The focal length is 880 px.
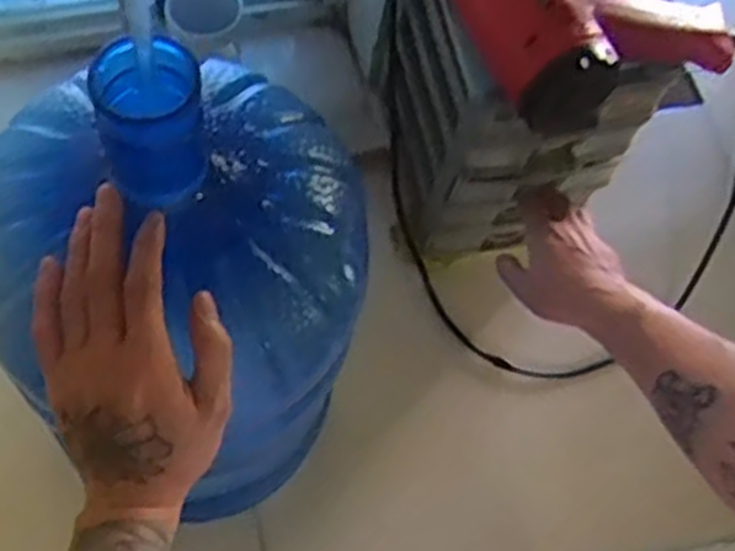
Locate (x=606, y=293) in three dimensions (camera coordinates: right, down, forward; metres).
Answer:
(0.171, 0.015, 0.667)

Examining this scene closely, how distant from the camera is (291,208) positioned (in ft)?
1.65

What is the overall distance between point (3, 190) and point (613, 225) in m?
0.69

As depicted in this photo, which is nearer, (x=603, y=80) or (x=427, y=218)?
(x=603, y=80)

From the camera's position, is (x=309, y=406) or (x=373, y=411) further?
(x=373, y=411)

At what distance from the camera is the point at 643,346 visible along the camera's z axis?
62.4 cm

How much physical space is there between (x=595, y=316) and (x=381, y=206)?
0.33 m

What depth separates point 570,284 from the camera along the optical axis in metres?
0.67

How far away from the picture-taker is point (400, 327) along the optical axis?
2.819 ft

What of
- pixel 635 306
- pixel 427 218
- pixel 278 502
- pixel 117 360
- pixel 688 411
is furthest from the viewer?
pixel 427 218

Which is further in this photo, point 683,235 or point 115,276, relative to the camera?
point 683,235

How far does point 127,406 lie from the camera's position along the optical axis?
17.28 inches

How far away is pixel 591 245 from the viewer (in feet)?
2.41

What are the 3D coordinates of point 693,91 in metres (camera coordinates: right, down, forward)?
(0.383, -0.215, 1.127)

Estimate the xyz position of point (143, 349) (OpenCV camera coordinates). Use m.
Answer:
(-0.114, 0.038, 0.435)

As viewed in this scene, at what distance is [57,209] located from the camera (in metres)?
0.48

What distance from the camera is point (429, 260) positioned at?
0.93m

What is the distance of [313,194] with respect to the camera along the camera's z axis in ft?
1.70

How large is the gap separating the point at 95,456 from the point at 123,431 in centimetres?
2.6

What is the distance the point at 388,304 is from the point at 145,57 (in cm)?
49.4

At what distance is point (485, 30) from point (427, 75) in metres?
0.20

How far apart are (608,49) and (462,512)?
0.42 m

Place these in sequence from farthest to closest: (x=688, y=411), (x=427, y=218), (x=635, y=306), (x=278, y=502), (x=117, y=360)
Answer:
1. (x=427, y=218)
2. (x=278, y=502)
3. (x=635, y=306)
4. (x=688, y=411)
5. (x=117, y=360)
